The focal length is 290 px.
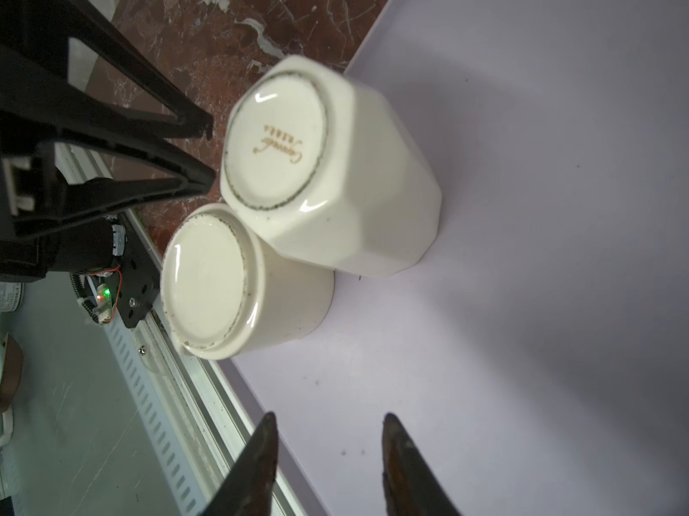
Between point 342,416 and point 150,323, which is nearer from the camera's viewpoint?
point 342,416

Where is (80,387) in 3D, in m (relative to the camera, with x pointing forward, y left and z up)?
(0.358, 0.347, -0.158)

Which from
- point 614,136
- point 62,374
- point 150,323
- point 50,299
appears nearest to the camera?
point 614,136

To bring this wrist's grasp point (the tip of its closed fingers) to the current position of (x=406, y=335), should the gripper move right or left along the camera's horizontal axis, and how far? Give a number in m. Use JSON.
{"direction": "right", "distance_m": 0.044}

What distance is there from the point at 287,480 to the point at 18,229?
20.5cm

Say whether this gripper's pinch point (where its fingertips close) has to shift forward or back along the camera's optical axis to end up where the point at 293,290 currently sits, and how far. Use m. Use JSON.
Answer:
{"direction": "forward", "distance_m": 0.066}

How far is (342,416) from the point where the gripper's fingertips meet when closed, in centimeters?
11.8

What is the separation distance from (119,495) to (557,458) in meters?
0.42

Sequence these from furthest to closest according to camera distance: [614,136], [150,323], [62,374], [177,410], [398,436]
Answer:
1. [62,374]
2. [150,323]
3. [177,410]
4. [614,136]
5. [398,436]

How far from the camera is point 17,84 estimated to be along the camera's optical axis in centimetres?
7.7

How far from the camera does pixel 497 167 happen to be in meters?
0.17

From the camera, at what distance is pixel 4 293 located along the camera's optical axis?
440mm

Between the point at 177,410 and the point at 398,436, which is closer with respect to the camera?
the point at 398,436

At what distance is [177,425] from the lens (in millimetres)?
269

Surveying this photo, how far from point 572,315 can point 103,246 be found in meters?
0.41

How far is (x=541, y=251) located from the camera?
0.16 m

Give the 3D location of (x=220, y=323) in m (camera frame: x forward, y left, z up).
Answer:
(0.147, 0.065, -0.032)

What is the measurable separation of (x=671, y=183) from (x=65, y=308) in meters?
0.61

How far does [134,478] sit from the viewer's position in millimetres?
296

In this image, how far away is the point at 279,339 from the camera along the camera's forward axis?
0.17m

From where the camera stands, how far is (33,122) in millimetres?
83

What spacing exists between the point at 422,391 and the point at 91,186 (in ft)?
0.66

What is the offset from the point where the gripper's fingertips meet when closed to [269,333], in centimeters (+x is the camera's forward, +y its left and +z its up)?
(6.4, 3.7, 1.2)

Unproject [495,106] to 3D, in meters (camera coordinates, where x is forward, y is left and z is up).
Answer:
(0.174, -0.086, 0.082)

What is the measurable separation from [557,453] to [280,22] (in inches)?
13.60

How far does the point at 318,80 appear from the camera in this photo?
0.09 meters

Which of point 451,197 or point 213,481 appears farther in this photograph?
point 213,481
